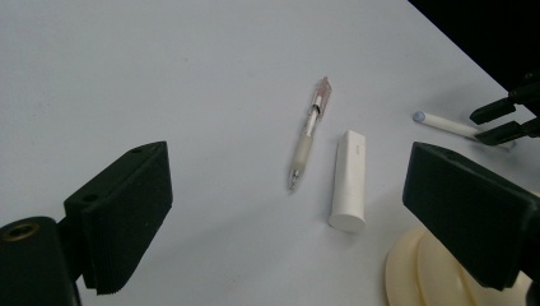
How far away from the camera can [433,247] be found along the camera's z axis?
0.169m

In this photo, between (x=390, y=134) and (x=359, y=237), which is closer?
(x=359, y=237)

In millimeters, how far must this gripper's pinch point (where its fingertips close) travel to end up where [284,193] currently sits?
109

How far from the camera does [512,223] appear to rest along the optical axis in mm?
65

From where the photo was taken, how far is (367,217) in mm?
233

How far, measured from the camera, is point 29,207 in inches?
6.33

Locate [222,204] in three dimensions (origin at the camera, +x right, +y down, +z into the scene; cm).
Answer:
(-3.5, 3.7, 19.9)

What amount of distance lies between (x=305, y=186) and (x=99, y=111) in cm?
17.0

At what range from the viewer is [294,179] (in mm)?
225

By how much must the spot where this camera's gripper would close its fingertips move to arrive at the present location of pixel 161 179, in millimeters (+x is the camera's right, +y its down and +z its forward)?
(-44, 1, -26)

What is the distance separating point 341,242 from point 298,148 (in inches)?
3.31

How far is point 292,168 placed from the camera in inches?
9.01

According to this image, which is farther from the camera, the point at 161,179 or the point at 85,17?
the point at 85,17

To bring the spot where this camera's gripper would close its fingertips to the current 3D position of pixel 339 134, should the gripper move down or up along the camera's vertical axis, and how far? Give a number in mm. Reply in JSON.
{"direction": "up", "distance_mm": 26}

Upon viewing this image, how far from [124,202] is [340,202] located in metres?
0.169

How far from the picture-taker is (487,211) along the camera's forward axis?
0.071 meters

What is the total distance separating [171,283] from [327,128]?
0.190 meters

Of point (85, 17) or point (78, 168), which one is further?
point (85, 17)

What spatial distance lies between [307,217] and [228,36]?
0.690 ft

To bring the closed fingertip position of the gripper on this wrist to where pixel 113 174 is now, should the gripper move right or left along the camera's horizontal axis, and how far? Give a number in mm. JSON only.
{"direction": "left", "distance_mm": 51}

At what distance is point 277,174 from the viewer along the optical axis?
22.7 centimetres

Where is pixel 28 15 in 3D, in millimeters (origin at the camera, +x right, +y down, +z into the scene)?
(-205, -116, 233)

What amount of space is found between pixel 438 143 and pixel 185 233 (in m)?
0.294

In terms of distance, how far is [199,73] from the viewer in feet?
0.851

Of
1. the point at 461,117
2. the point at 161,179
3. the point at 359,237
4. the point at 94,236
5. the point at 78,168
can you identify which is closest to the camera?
the point at 94,236

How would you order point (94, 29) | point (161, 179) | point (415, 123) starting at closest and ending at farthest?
1. point (161, 179)
2. point (94, 29)
3. point (415, 123)

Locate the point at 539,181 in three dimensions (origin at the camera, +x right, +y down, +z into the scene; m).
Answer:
(0.335, 0.035, 0.342)
